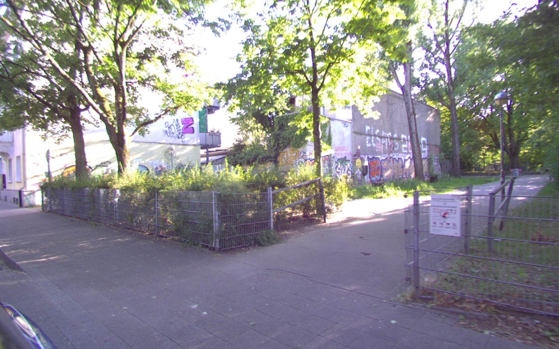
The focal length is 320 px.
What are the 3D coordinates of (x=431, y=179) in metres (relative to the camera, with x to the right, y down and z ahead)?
(13.64, 0.47, 28.50)

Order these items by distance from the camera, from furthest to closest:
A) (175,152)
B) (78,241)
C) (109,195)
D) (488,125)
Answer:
(488,125) > (175,152) > (109,195) > (78,241)

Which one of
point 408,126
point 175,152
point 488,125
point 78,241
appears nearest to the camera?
point 78,241

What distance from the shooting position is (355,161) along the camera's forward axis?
73.2 feet

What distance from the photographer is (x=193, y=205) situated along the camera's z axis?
681 cm

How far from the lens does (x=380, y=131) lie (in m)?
25.4

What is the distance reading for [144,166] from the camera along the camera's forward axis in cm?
2307

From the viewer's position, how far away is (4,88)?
12.3 meters

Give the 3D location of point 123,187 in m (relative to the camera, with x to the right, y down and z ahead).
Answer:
(-4.25, 0.36, 8.86)

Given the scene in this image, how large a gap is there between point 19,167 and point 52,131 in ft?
20.7

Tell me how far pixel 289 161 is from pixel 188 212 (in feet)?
40.7

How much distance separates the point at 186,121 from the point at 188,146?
1.92 m

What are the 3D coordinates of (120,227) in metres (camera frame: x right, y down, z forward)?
(-4.47, 1.44, 9.11)

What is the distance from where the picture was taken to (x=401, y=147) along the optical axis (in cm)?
2812

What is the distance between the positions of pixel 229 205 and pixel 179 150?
66.4 feet

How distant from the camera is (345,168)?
71.8ft

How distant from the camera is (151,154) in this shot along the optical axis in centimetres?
2342

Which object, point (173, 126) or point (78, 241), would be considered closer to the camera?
point (78, 241)

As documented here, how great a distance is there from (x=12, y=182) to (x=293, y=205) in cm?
2272

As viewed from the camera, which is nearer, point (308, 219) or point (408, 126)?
point (308, 219)

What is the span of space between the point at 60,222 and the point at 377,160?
20593 millimetres

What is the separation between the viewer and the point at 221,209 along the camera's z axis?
6008 mm
